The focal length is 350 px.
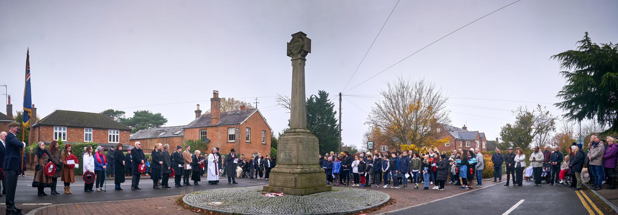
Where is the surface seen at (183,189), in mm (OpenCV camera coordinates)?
(-4917, 3198, 13813)

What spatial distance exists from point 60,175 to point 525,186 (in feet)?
55.2

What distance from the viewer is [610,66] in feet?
45.4

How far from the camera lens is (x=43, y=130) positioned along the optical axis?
35250 mm

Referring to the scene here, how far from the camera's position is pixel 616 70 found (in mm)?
13633

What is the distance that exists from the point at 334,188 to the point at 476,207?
5.24m

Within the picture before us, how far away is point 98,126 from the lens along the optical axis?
1539 inches

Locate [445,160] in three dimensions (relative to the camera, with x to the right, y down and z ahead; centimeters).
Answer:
(534, 205, 1375)

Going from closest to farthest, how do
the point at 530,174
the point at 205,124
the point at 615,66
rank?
the point at 615,66
the point at 530,174
the point at 205,124

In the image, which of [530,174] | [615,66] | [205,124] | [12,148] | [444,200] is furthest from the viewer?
[205,124]

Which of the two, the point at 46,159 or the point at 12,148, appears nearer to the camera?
the point at 12,148

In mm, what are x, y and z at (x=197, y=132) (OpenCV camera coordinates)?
(-13139, 2947, 41531)

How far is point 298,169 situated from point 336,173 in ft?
23.1

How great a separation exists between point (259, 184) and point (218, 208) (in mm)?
8837

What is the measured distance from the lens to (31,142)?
37.3m

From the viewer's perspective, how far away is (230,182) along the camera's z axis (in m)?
17.8

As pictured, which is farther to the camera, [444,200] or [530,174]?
[530,174]

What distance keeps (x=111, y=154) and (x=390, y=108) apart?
2195cm

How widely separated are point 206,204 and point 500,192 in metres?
9.83

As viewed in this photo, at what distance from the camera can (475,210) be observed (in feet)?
27.7

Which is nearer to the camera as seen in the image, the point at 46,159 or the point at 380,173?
the point at 46,159

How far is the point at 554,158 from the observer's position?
1484 centimetres

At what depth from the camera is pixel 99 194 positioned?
36.6 ft
